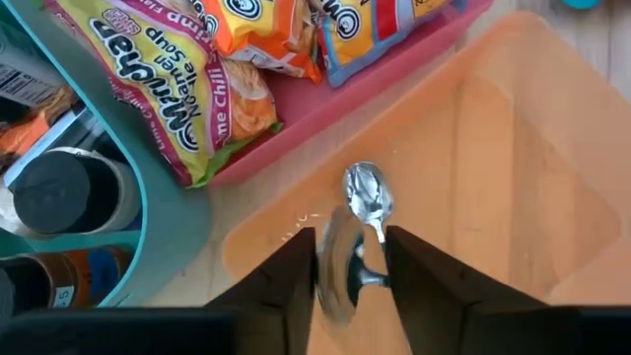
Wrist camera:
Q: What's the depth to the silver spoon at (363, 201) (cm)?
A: 24.0 cm
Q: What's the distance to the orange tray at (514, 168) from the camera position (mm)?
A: 243 mm
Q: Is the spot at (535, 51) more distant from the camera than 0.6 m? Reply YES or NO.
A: NO
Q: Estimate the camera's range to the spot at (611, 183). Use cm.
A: 23.7 cm
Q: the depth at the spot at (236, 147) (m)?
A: 0.239 m
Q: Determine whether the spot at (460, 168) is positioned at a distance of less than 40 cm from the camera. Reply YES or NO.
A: YES
